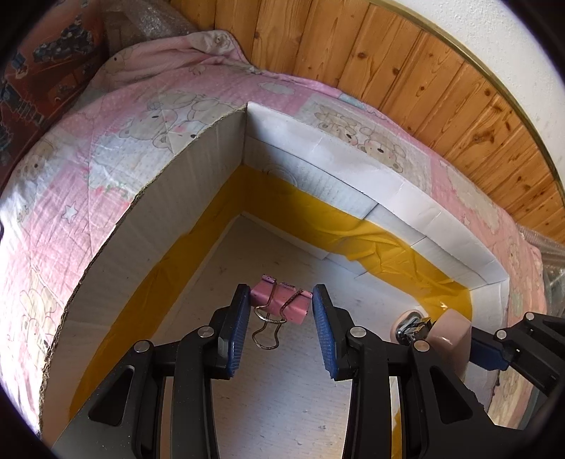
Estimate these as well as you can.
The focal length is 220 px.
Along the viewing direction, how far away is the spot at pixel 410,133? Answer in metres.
0.358 metres or so.

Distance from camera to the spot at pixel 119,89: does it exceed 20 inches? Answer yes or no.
No

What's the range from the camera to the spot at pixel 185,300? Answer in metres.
I'd estimate 0.166 metres.

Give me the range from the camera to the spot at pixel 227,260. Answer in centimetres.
That's 18.7 centimetres.

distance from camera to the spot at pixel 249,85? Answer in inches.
The spot at pixel 249,85 sits about 12.6 inches away.

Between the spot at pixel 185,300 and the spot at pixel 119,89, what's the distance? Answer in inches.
15.2 inches

